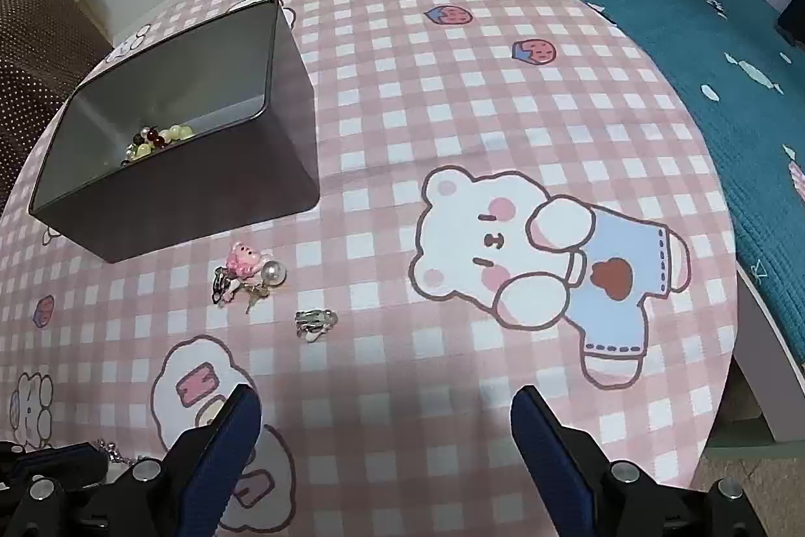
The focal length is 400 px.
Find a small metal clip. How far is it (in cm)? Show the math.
Pixel: (314, 322)
Edges: (296, 327), (337, 323)
Size in the image = √((337 − 296)² + (327 − 323)²) = 41 px
True size ≈ 1.8 cm
Distance = focal length × true size ÷ size in the image = 400 × 1.8 ÷ 41 = 17.6 cm
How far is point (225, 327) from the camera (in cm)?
17.7
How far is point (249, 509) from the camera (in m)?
0.149
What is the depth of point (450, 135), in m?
0.194
